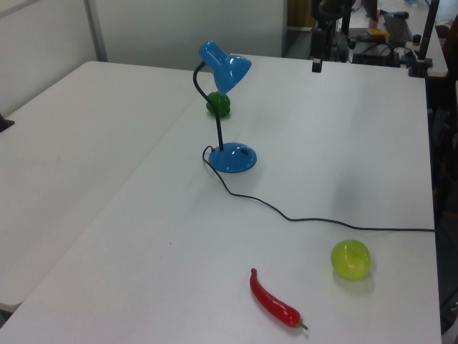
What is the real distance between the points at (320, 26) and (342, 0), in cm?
6.9
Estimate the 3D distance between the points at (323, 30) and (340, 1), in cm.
7.1
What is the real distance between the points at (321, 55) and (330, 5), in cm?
10.5
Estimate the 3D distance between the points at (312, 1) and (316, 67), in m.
0.14
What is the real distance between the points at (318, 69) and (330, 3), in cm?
14.1
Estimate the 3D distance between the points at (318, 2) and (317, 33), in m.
0.07
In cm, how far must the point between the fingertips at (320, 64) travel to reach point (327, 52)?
4.6
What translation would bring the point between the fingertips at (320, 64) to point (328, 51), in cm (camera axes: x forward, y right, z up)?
1.9, 2.3, 3.6
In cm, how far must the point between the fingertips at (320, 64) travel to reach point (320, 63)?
5.4
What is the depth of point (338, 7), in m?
0.95
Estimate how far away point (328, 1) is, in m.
0.94
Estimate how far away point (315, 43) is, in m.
0.96
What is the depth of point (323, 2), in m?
0.94
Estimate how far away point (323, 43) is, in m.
0.95
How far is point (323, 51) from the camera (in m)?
0.98
